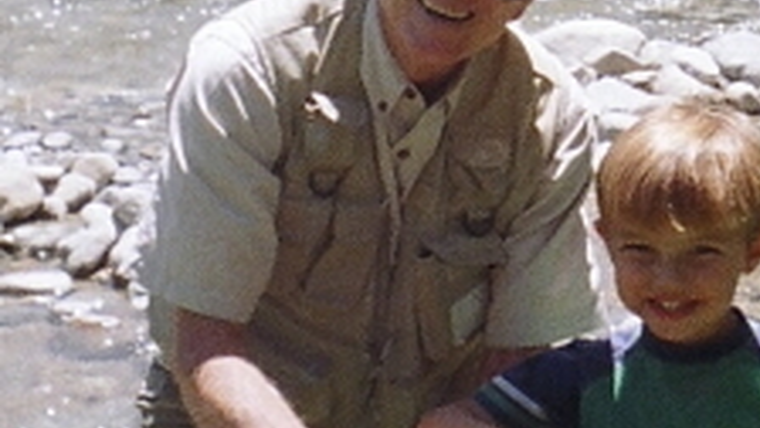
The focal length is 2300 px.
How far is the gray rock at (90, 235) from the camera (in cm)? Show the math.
Opposite edges: (110, 207), (70, 275)
Physical size ≈ 29.1 cm
Apparent size = sqrt((110 - 70)^2 + (275 - 207)^2) = 79 px
Depth = focal length * physical size / apparent size = 2300 * 29.1 / 79 = 847.2 cm
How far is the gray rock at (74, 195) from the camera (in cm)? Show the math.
Opposite edges: (86, 175), (54, 217)
Physical size ≈ 20.9 cm
Apparent size = sqrt((86 - 54)^2 + (217 - 175)^2) = 53 px
Depth = focal length * physical size / apparent size = 2300 * 20.9 / 53 = 907.0 cm
